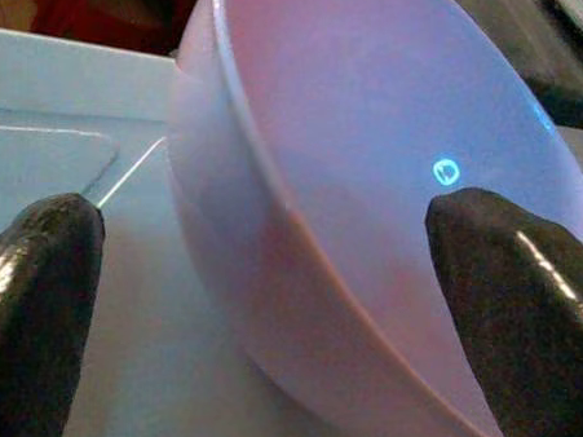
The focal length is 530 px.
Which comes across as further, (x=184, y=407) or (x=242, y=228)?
(x=184, y=407)

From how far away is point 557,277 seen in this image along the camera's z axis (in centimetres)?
7.0

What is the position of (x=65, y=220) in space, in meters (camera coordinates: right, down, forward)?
(-0.034, 0.000, 0.076)

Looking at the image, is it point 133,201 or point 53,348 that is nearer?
point 53,348

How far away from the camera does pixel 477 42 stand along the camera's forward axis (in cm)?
18.2

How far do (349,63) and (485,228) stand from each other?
0.100 m

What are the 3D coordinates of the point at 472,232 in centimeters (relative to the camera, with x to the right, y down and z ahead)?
(2.9, 0.2, 8.6)

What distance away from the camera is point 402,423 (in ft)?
0.280

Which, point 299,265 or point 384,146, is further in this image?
point 384,146

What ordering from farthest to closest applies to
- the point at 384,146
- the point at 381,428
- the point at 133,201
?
the point at 384,146 → the point at 133,201 → the point at 381,428

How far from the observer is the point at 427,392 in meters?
0.077

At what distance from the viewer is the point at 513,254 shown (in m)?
0.077

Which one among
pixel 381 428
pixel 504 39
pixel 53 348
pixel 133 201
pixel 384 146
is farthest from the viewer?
pixel 504 39

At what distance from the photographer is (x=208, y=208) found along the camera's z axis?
9.0 cm

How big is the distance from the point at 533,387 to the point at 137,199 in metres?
0.086

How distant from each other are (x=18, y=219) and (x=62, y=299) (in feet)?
0.047

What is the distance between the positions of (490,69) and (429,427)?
142 millimetres

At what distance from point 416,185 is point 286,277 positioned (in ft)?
0.366

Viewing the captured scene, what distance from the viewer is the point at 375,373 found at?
80mm

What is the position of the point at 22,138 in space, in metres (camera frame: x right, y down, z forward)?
(-0.058, -0.017, 0.108)

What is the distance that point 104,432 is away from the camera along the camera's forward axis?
0.305ft

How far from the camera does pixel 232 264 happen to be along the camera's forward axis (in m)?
0.091
